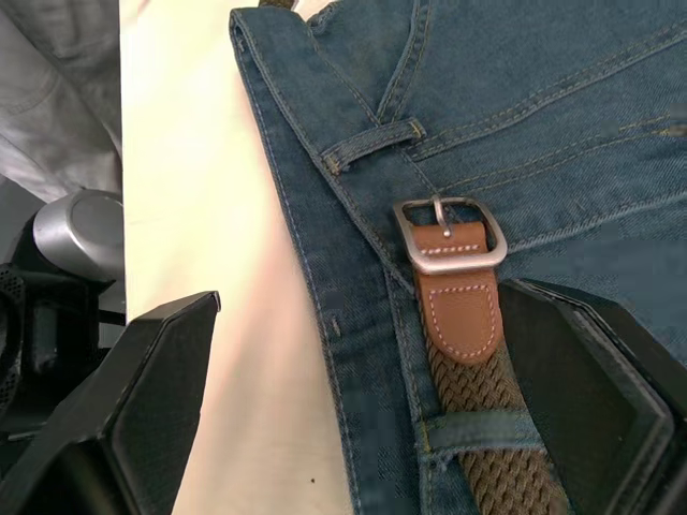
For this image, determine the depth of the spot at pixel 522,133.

Depth: 19.5cm.

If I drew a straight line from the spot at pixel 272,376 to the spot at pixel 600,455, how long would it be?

It's about 13.5cm.

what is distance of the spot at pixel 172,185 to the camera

That's 24.1cm.

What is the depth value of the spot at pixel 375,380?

15.4cm.

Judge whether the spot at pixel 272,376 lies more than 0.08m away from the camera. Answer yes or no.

Yes

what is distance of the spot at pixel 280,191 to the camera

Close to 19.8cm.

